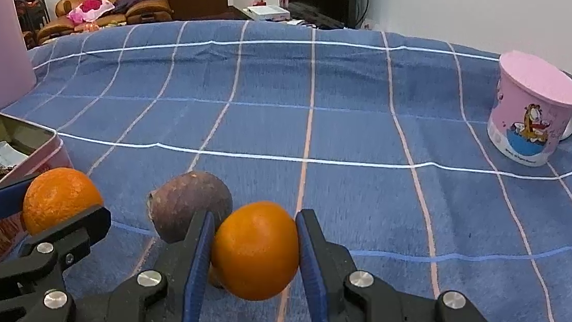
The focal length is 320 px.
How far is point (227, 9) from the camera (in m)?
4.302
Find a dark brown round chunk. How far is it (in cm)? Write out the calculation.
Position in the image: (191, 191)
Endpoints: (149, 218), (229, 191)
Size in the image = sqrt((229 - 149)^2 + (218 - 191)^2) = 84 px
True size: about 4.8 cm
Distance = focal length * true size / size in the image = 320 * 4.8 / 84 = 18.3 cm
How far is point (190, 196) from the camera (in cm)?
16.5
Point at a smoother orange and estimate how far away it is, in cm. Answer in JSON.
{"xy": [254, 252], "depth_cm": 10.0}
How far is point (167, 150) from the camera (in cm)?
27.2
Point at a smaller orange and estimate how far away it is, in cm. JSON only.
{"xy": [57, 194], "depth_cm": 13.2}
